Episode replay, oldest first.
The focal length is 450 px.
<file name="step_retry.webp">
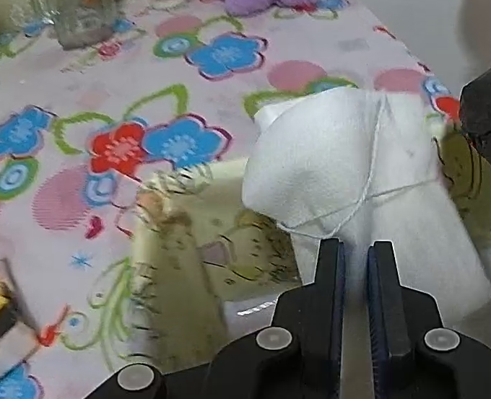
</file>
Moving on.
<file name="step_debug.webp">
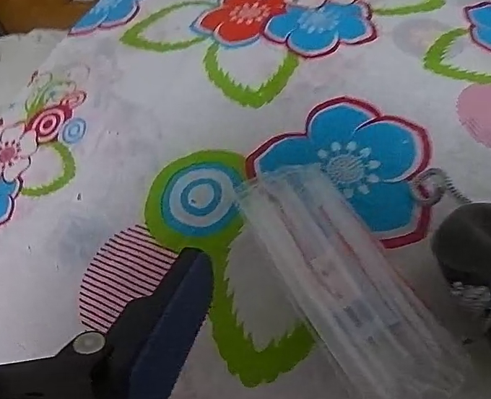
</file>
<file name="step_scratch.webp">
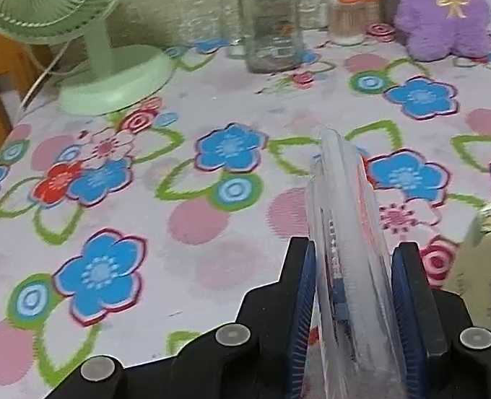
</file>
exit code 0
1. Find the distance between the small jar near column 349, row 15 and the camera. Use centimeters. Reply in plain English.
In camera coordinates, the small jar near column 349, row 15 has a depth of 55.6 centimeters.
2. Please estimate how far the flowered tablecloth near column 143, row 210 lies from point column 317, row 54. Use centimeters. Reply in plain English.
The real-world distance between the flowered tablecloth near column 143, row 210 and point column 317, row 54 is approximately 33.2 centimeters.
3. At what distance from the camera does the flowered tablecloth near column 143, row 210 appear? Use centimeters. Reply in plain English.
From where the picture was taken, the flowered tablecloth near column 143, row 210 is about 39.8 centimeters away.
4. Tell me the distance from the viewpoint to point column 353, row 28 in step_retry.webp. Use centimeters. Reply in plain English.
In camera coordinates, point column 353, row 28 in step_retry.webp has a depth of 44.9 centimeters.
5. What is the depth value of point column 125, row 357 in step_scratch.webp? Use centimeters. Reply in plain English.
From the lens, point column 125, row 357 in step_scratch.webp is about 29.1 centimeters away.
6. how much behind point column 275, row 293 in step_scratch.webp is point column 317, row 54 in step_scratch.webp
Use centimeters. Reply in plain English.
Point column 317, row 54 in step_scratch.webp sits deeper in the scene than point column 275, row 293 in step_scratch.webp, by 48.1 centimeters.
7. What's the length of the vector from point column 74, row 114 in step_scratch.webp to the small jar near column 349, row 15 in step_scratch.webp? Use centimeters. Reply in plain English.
The distance from point column 74, row 114 in step_scratch.webp to the small jar near column 349, row 15 in step_scratch.webp is 39.6 centimeters.
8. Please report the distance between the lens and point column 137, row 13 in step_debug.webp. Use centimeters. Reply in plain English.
Seen from the camera, point column 137, row 13 in step_debug.webp lies at a depth of 30.5 centimeters.
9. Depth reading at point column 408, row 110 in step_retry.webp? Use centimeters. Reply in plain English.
From the lens, point column 408, row 110 in step_retry.webp is about 14.3 centimeters away.
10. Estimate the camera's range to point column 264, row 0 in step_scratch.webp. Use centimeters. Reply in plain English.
Measured from the camera, point column 264, row 0 in step_scratch.webp is 48.4 centimeters away.
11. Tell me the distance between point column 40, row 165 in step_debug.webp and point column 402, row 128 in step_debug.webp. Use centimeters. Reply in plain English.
A string stretched from point column 40, row 165 in step_debug.webp to point column 402, row 128 in step_debug.webp would measure 19.4 centimeters.
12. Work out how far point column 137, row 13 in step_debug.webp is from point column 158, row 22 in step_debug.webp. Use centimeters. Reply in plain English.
Point column 137, row 13 in step_debug.webp and point column 158, row 22 in step_debug.webp are 2.6 centimeters apart.
